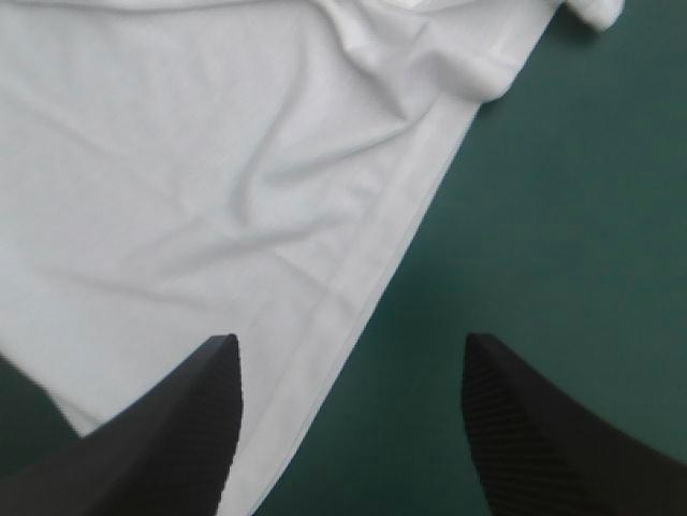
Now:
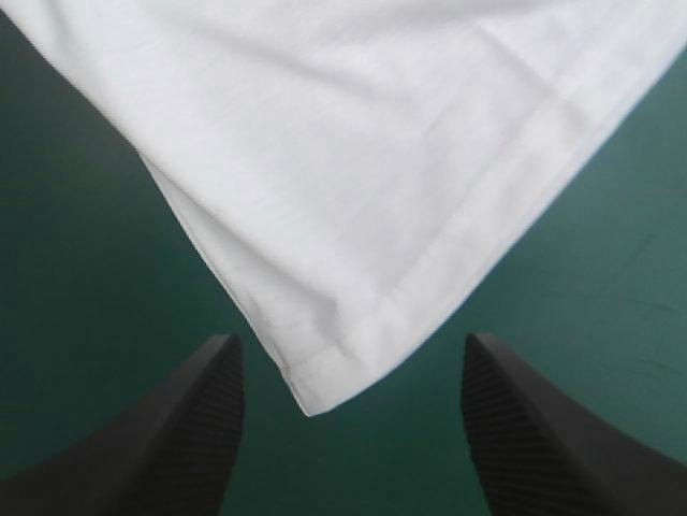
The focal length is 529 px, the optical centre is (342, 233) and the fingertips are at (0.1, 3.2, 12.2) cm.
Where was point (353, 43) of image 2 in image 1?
[186, 275]
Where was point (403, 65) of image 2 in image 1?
[225, 284]
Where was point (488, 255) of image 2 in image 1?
[309, 412]
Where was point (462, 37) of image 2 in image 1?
[262, 260]
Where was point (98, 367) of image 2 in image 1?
out of view
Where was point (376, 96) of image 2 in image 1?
[208, 308]
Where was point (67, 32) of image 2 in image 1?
out of view
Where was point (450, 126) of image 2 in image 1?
[265, 321]
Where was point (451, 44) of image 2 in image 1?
[256, 266]
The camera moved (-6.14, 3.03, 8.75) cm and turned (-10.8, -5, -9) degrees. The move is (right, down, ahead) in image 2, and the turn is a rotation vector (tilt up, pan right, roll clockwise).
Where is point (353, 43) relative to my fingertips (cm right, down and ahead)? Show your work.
In image 1: (186, 275)
Lens distortion: small
With the camera's turn undone = (186, 275) rotated by (10.8, 5, 9) degrees = (237, 154)
Shift in x = 237 - 353 = -116 px
Pixels from centre = 237 - 342 = -105 px
Depth = (focal length · move right - pixels from centre · move ahead) / shift = (529 · (-6.14) - (-105) · 8.75) / (-116) = (-3248.06 - (-918.75)) / (-116) = -2329.31 / (-116) = 20.1 cm
Right of the camera = (x - centre x) · depth / focal length = (353 - 342) · 20.1 / 529 = 0.4 cm
Down from the camera = (y - centre y) · depth / focal length = (43 - 233) · 20.1 / 529 = -7.2 cm
From the fingertips = (right, down, depth) - fingertips = (0.4, -7.2, 20.1) - (0.1, 3.2, 12.2) = (0.3, -10.4, 7.9) cm
Is that point where the fingertips would close? no
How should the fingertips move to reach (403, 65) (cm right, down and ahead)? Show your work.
In image 1: (225, 284)
Lens distortion: small
With the camera's turn undone = (225, 284) rotated by (10.8, 5, 9) degrees = (274, 169)
Shift in x = 274 - 403 = -129 px
Pixels from centre = 274 - 342 = -68 px
Depth = (focal length · move right - pixels from centre · move ahead) / shift = (529 · (-6.14) - (-68) · 8.75) / (-129) = (-3248.06 - (-595)) / (-129) = -2653.06 / (-129) = 20.6 cm
Right of the camera = (x - centre x) · depth / focal length = (403 - 342) · 20.6 / 529 = 2.4 cm
Down from the camera = (y - centre y) · depth / focal length = (65 - 233) · 20.6 / 529 = -6.5 cm
From the fingertips = (right, down, depth) - fingertips = (2.4, -6.5, 20.6) - (0.1, 3.2, 12.2) = (2.3, -9.7, 8.4) cm
Is that point where the fingertips would close? no
